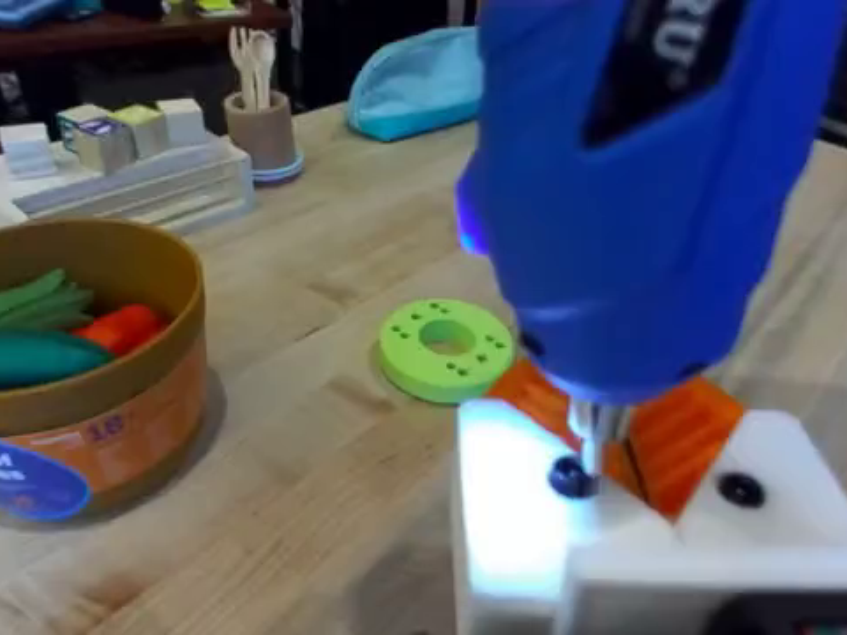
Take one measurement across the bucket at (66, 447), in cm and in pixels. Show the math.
Physical size: about 15.3 cm
Edge pixels: (33, 222), (41, 520)
Size in the image = sqrt((41 - 33)^2 + (520 - 222)^2) = 298 px
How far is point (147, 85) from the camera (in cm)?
281.9
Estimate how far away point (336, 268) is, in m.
0.505
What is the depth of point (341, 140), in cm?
70.0
